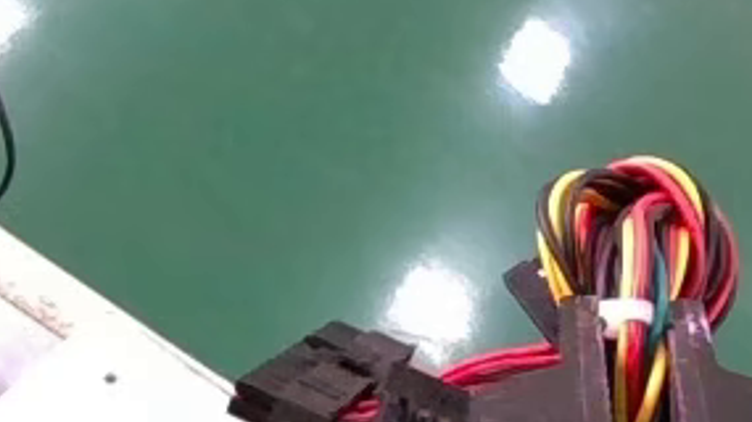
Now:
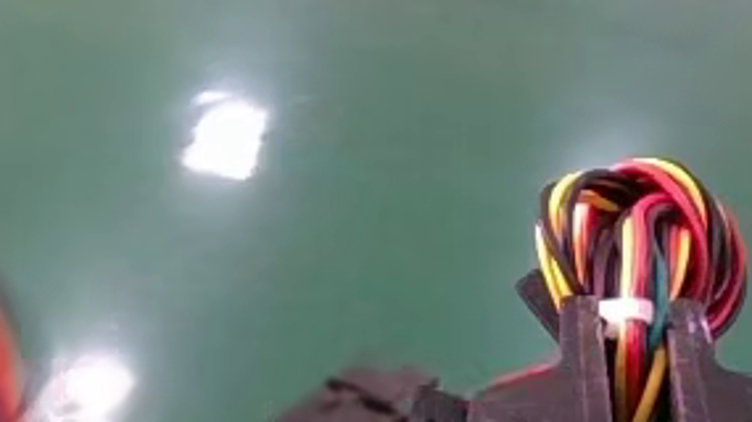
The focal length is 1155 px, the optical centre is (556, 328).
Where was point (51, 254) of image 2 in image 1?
out of view
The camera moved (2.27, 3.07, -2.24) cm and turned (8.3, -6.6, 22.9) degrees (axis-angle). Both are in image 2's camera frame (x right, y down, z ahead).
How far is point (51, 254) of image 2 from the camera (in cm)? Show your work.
In image 1: out of view, so can't triangulate
Depth ≈ 177.2 cm
